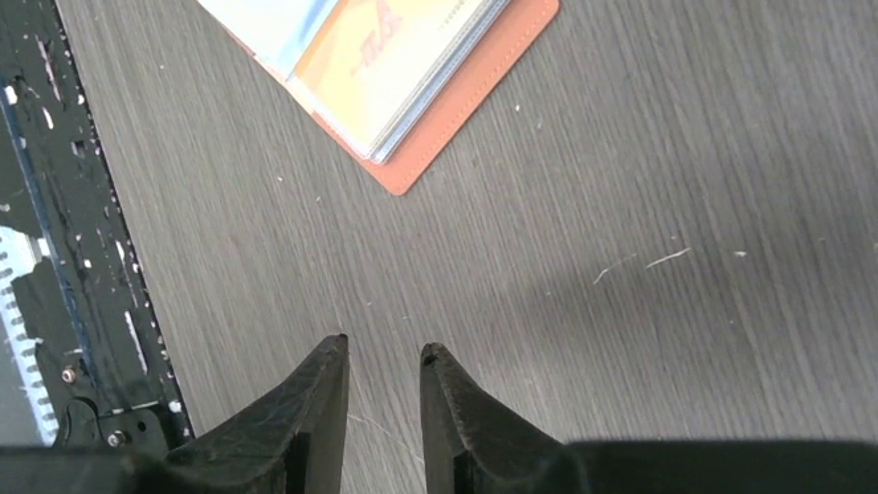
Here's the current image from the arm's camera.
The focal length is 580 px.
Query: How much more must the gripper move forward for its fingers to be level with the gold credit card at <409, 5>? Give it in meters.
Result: 0.157m
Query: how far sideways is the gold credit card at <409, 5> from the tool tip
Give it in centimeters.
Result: right 1.0cm
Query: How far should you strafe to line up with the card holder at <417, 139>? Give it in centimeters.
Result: right 1.4cm
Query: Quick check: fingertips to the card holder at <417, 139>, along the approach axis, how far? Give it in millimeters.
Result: 128mm
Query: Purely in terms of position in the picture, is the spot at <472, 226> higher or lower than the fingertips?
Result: higher
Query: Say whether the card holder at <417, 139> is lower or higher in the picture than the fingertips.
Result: higher
